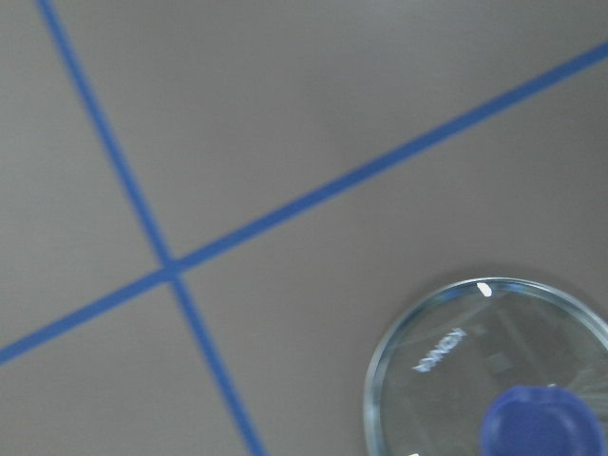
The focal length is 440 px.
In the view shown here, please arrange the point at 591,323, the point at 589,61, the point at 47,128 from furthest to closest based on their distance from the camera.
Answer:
the point at 47,128 → the point at 589,61 → the point at 591,323

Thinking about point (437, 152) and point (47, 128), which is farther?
point (47, 128)

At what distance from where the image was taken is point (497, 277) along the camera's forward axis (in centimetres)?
28.6

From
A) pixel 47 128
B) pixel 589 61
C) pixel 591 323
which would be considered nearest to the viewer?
pixel 591 323

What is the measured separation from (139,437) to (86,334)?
0.08 meters

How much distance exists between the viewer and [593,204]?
29.4 cm

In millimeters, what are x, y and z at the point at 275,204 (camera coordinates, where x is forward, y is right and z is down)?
(309, -20, -18)

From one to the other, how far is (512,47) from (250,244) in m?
0.23

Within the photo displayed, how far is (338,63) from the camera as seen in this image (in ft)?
1.04

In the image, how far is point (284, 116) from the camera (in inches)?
12.42

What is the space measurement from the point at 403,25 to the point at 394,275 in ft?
0.59

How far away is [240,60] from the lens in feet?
1.06

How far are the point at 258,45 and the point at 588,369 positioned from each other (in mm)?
314

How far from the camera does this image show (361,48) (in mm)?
317

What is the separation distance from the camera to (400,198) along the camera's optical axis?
0.30 m

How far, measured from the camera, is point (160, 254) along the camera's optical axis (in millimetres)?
310

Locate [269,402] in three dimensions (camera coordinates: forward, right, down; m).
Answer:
(0.294, -0.023, 0.115)

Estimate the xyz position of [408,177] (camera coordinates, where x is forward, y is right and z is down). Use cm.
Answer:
(30.5, 7.2, -3.6)

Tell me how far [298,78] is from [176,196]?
12.2 centimetres

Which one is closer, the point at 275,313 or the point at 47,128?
the point at 275,313

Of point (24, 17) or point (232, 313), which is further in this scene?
point (24, 17)

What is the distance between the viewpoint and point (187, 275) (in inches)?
12.09

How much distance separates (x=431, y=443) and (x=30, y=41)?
1.340 feet
